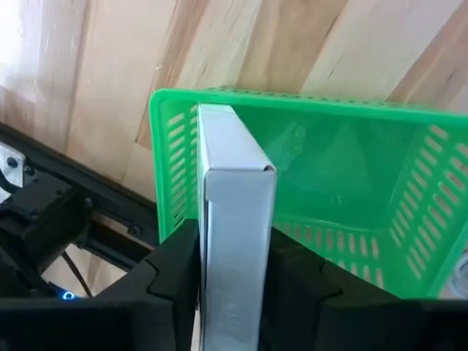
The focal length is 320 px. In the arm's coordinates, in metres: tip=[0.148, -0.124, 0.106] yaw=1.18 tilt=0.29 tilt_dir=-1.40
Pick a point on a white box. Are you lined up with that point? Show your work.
White box: at (233, 195)
Spot straight below the gripper: (225, 233)
Error right in the picture ≈ 0.005 m
Error up in the picture ≈ 0.035 m
Picture right, in the arm's axes = (cos(yaw), sin(yaw)) = (cos(1.18), sin(1.18)) = (0.381, 0.925)
Picture up, in the arm's axes = (-sin(yaw), cos(yaw)) = (-0.925, 0.381)
Move = error right × picture right + error up × picture up = 0.005 × (0.381, 0.925) + 0.035 × (-0.925, 0.381) = (-0.030, 0.018) m
New position = tip + move = (0.148, -0.124) + (-0.030, 0.018) = (0.118, -0.106) m
Distance to move = √((-0.030)² + 0.018²) = 0.035 m
Lined up (within 0.02 m)? 0.035 ≥ 0.02, so no
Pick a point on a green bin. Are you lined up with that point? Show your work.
Green bin: at (370, 195)
Spot straight below the gripper: (225, 233)
Error right in the picture ≈ 0.079 m
Error up in the picture ≈ -0.043 m, after correcting for the viewing angle (in raw pixels, the point is above the landing spot)
Picture right, in the arm's axes = (cos(yaw), sin(yaw)) = (cos(1.18), sin(1.18)) = (0.381, 0.925)
Picture up, in the arm's axes = (-sin(yaw), cos(yaw)) = (-0.925, 0.381)
Move = error right × picture right + error up × picture up = 0.079 × (0.381, 0.925) + (-0.043) × (-0.925, 0.381) = (0.070, 0.057) m
New position = tip + move = (0.148, -0.124) + (0.070, 0.057) = (0.218, -0.067) m
Distance to move = √(0.070² + 0.057²) = 0.090 m
Lined up (within 0.02 m)? 0.090 ≥ 0.02, so no
